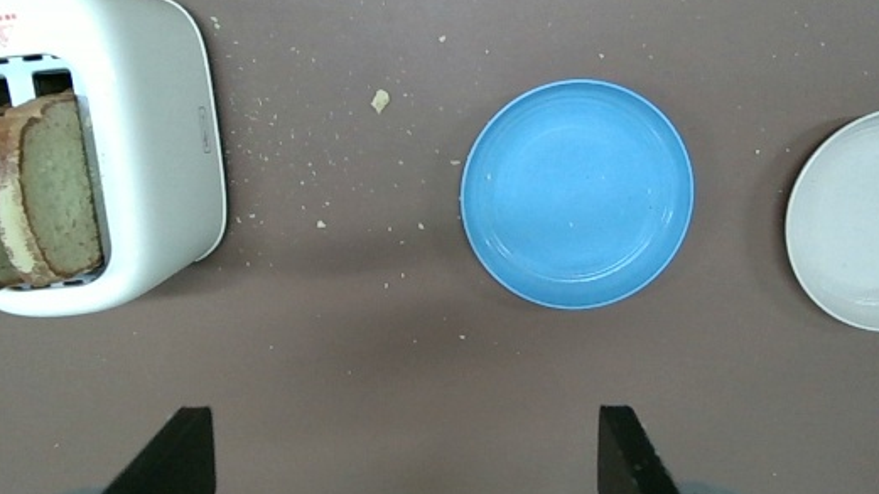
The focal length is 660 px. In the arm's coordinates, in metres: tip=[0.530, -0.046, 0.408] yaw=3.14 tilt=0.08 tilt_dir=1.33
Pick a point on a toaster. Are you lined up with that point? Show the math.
Toaster: at (10, 39)
Going straight down, the gripper lands at: (446, 164)
Gap right in the image ≈ -0.265 m
Gap up in the image ≈ 0.110 m
Image right, in the arm's axes = (cos(yaw), sin(yaw)) = (cos(3.14), sin(3.14)) = (-1.000, 0.002)
Image up, in the arm's axes = (-sin(yaw), cos(yaw)) = (-0.002, -1.000)
Move = gap right · image right + gap up · image up = -0.265 · (-1.000, 0.002) + 0.110 · (-0.002, -1.000) = (0.265, -0.111) m
Target = tip + move = (0.530, -0.046) + (0.265, -0.111) = (0.795, -0.157) m
Length of the move = √(0.265² + (-0.111)²) = 0.287 m
Lined up (within 0.02 m)? 0.287 ≥ 0.02, so no
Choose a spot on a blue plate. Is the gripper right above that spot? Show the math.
Blue plate: at (576, 199)
Going straight down, the gripper lands at: (446, 164)
Gap right in the image ≈ 0.113 m
Gap up in the image ≈ -0.034 m
Image right, in the arm's axes = (cos(yaw), sin(yaw)) = (cos(3.14), sin(3.14)) = (-1.000, 0.002)
Image up, in the arm's axes = (-sin(yaw), cos(yaw)) = (-0.002, -1.000)
Move = gap right · image right + gap up · image up = 0.113 · (-1.000, 0.002) + (-0.034) · (-0.002, -1.000) = (-0.113, 0.034) m
Target = tip + move = (0.530, -0.046) + (-0.113, 0.034) = (0.417, -0.012) m
Length of the move = √((-0.113)² + 0.034²) = 0.118 m
Lined up (within 0.02 m)? 0.118 ≥ 0.02, so no
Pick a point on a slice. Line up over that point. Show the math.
Slice: at (36, 161)
Going straight down, the gripper lands at: (446, 164)
Gap right in the image ≈ -0.225 m
Gap up in the image ≈ 0.040 m
Image right, in the arm's axes = (cos(yaw), sin(yaw)) = (cos(3.14), sin(3.14)) = (-1.000, 0.002)
Image up, in the arm's axes = (-sin(yaw), cos(yaw)) = (-0.002, -1.000)
Move = gap right · image right + gap up · image up = -0.225 · (-1.000, 0.002) + 0.040 · (-0.002, -1.000) = (0.225, -0.040) m
Target = tip + move = (0.530, -0.046) + (0.225, -0.040) = (0.755, -0.086) m
Length of the move = √(0.225² + (-0.040)²) = 0.229 m
Lined up already (within 0.02 m)? 0.229 ≥ 0.02, so no
